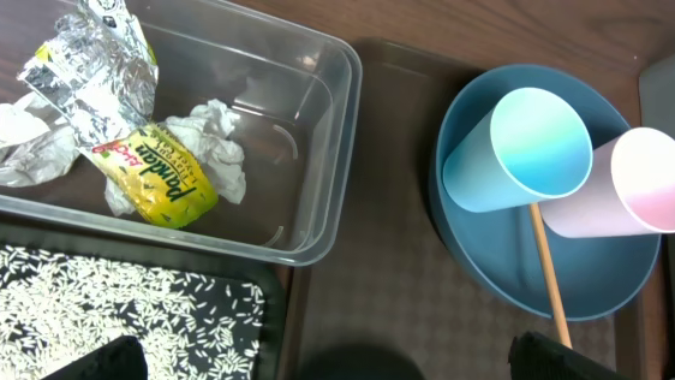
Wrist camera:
From the camera's view, is it false that the pink cup is to the left of the gripper?
=> yes
If the gripper's lateral error is its position minus the pink cup's, with leftward positive in the camera view, is that error negative or positive?
=> positive
